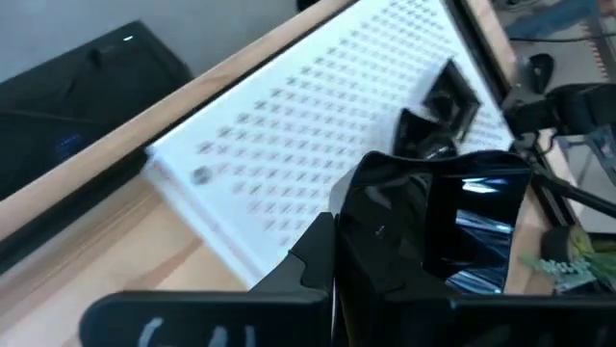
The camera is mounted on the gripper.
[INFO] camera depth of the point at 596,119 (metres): 0.525
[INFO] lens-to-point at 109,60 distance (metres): 0.579
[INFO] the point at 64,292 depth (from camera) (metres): 0.262
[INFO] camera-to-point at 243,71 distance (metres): 0.348
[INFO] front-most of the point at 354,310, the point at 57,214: point at 354,310
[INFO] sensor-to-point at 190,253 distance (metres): 0.316
